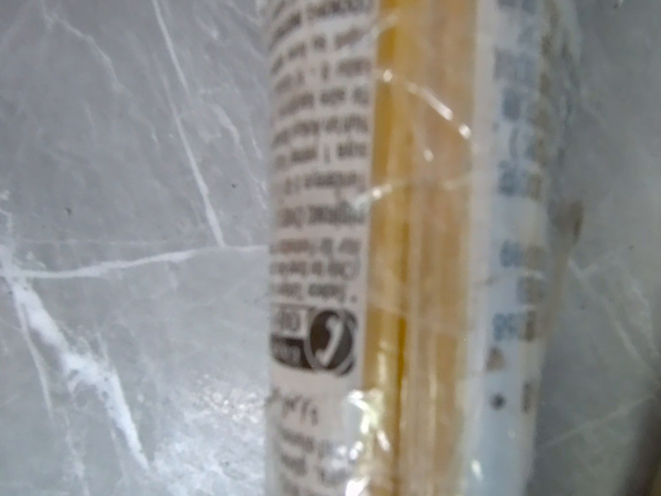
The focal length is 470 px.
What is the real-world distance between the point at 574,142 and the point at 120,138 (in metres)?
0.10

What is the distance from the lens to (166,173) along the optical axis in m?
0.12

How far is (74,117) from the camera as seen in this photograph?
0.400ft

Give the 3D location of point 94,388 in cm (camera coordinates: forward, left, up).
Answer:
(12.0, 5.4, -3.2)

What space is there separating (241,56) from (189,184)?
0.093 feet

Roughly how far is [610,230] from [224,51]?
3.56 inches

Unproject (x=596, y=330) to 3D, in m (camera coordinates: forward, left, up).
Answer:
(0.090, -0.056, -0.016)

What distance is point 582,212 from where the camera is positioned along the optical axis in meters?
0.09

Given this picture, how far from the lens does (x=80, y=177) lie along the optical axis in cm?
12.1

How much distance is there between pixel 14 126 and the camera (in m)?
0.13

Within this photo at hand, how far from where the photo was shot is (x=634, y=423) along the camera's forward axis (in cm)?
8.8

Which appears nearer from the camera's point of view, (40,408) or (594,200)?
(594,200)

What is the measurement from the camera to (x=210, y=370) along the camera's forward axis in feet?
0.37

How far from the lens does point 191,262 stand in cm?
11.4

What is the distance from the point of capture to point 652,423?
0.09m

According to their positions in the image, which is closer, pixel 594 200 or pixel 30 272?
pixel 594 200

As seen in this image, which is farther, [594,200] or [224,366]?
[224,366]

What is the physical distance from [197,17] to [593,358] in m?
0.11

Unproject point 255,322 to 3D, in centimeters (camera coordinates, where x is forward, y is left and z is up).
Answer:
(11.0, 1.6, -1.6)

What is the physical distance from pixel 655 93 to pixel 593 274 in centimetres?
3.6
